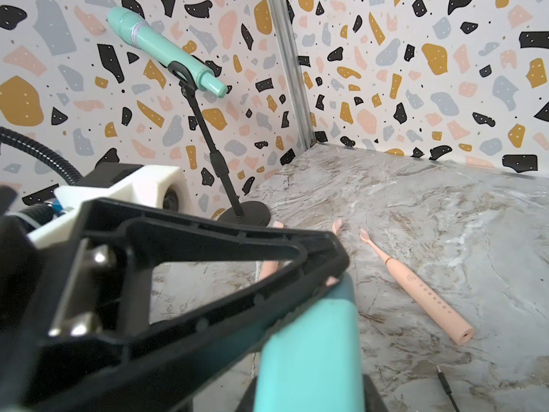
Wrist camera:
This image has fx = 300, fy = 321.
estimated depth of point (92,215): 9 centimetres
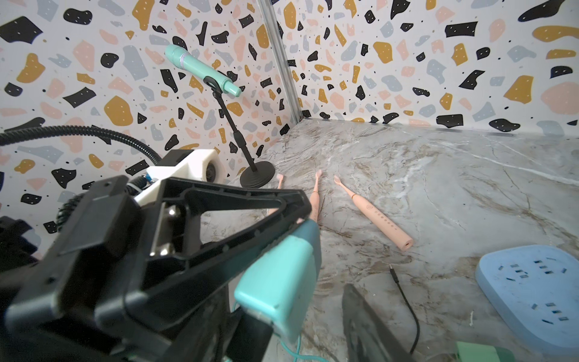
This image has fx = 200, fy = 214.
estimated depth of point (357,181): 48 centimetres
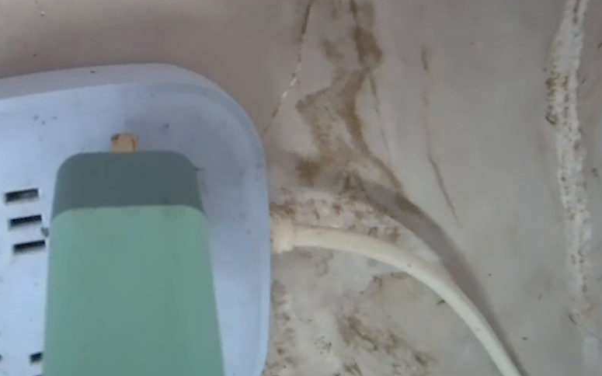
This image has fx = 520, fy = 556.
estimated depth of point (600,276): 25 centimetres
